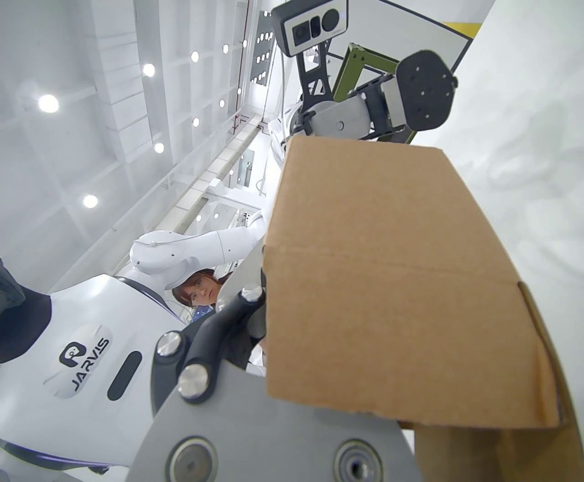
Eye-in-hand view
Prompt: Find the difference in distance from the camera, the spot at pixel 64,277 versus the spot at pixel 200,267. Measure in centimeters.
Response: 299.0 centimeters.

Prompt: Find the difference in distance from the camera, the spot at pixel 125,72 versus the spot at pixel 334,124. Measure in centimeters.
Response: 336.9 centimeters.

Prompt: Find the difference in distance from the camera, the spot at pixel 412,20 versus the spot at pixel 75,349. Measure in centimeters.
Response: 74.7 centimeters.

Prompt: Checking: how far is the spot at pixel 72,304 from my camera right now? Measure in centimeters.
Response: 34.0 centimeters.

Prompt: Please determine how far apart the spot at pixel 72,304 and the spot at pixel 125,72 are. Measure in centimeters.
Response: 495.5 centimeters.

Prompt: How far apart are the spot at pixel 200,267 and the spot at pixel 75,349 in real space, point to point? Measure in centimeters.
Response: 27.3 centimeters.

